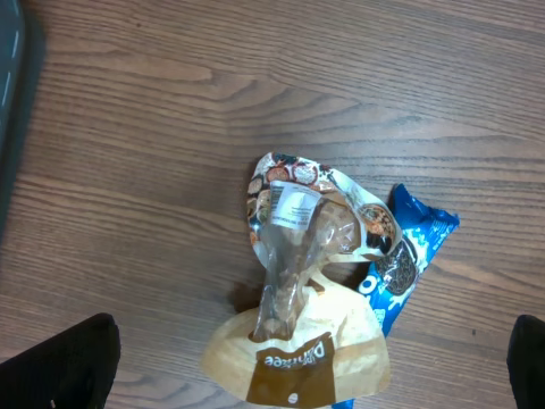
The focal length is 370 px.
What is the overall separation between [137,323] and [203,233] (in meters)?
0.104

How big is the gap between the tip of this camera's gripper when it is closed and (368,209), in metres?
0.207

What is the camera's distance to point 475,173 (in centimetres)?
31.2

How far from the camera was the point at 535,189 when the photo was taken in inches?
12.14

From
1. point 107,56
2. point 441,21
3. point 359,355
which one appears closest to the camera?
point 359,355

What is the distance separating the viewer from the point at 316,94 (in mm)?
318

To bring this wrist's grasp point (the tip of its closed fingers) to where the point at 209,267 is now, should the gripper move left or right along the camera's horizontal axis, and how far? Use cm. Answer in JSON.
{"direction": "left", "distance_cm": 6.4}

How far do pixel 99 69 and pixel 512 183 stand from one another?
1.235ft

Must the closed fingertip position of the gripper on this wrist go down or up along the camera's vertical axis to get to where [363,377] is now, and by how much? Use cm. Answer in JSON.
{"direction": "down", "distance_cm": 9.6}

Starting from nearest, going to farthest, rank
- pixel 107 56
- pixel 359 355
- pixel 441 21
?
pixel 359 355 → pixel 441 21 → pixel 107 56

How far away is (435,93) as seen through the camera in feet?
1.016

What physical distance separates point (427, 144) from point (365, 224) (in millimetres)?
98

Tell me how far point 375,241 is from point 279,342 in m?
0.109

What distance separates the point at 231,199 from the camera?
33.1 centimetres

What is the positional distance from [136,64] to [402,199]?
256 mm

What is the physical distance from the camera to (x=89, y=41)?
330mm

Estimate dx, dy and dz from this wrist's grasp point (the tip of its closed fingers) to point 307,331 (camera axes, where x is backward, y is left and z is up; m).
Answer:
(-0.197, -0.020, -0.067)

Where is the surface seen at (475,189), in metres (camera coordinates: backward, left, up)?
(-0.313, -0.181, 0.014)

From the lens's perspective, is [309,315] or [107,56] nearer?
[309,315]

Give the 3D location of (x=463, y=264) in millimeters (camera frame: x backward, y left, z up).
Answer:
(-319, -174, -54)

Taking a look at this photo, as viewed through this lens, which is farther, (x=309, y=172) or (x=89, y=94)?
(x=89, y=94)

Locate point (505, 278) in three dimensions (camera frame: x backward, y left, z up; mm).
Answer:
(-317, -214, -68)

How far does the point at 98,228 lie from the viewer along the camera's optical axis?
0.343m

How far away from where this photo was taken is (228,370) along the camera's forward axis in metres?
0.290

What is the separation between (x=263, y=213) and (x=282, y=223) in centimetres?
2.3

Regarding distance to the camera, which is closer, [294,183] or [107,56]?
[294,183]

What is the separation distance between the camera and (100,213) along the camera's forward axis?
342 mm
